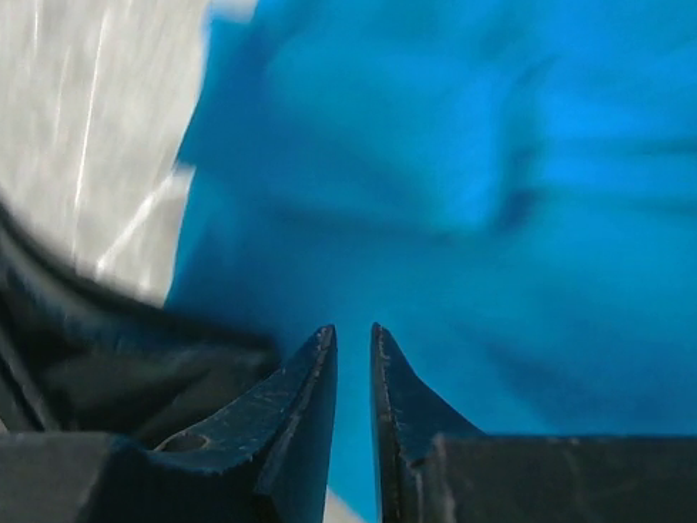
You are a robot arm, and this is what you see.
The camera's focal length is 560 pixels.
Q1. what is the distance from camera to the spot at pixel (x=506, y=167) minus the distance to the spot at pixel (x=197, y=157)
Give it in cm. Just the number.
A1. -7.1

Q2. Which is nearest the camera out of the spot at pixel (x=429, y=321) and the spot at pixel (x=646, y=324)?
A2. spot at pixel (x=646, y=324)

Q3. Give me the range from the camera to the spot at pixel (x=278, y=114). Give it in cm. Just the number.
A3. 19.5

